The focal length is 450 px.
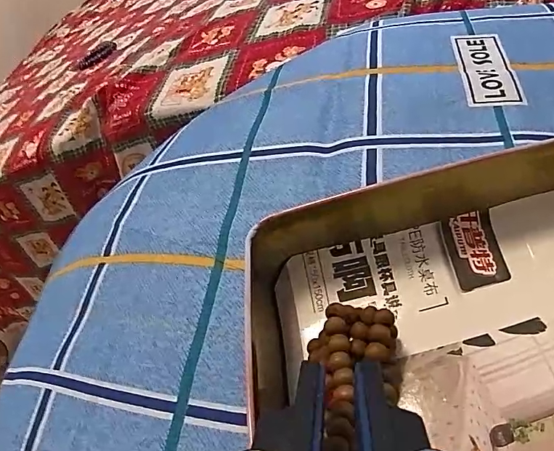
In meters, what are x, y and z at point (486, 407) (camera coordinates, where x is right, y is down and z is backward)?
(0.073, 0.064, -0.135)

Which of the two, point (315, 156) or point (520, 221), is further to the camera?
point (315, 156)

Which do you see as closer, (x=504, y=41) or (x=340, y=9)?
(x=504, y=41)

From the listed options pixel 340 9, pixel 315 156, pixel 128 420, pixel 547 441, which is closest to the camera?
pixel 547 441

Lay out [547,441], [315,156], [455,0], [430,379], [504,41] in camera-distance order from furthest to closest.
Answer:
[455,0]
[504,41]
[315,156]
[430,379]
[547,441]

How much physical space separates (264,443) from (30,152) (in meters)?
0.56

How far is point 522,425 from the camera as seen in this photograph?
125 millimetres

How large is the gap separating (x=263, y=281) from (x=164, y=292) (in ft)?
0.23

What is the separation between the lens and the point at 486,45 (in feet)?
0.93

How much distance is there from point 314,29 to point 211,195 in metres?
0.26

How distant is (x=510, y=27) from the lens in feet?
0.95

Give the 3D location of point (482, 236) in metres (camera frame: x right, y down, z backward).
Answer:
(0.088, 0.004, -0.178)

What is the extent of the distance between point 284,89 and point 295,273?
0.17m

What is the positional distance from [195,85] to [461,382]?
1.276 ft

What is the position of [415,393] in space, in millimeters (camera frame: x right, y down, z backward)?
(49, 61, -148)

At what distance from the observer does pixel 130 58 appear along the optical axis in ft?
1.90

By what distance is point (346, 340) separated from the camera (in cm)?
14.9

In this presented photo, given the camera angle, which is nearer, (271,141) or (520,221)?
(520,221)

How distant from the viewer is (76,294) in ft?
0.79

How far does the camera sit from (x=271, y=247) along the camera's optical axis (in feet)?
0.58

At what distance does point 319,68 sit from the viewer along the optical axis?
0.32 metres

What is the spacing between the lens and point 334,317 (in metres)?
0.16
